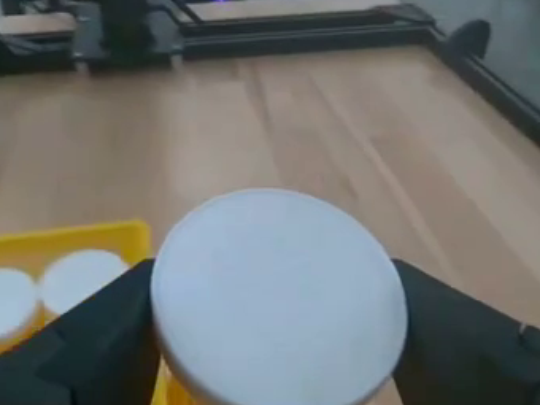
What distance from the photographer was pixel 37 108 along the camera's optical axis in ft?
1.628

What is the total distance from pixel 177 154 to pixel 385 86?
248mm

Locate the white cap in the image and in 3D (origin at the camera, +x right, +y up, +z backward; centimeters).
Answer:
[273,300], at (0.0, -1.5, -8.2)

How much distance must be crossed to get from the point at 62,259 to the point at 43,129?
254mm

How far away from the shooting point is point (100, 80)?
1.790ft

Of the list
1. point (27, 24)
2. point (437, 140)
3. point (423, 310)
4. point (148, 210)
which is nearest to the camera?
point (423, 310)

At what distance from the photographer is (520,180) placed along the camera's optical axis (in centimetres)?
44.6

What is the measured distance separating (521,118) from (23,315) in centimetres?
46.4

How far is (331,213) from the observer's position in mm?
94

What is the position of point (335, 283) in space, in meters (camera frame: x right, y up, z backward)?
(0.010, -0.013, -0.085)

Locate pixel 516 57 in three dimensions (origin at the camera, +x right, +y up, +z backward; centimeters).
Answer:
(125.6, 74.2, -276.4)

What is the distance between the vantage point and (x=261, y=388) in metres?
0.074

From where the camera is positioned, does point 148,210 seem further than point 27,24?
No

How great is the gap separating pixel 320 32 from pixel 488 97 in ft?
0.674

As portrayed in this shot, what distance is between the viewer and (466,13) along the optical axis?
10.547 ft

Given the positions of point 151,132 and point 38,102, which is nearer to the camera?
point 151,132

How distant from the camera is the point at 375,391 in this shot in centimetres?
7.8

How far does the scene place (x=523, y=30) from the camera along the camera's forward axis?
3044 millimetres
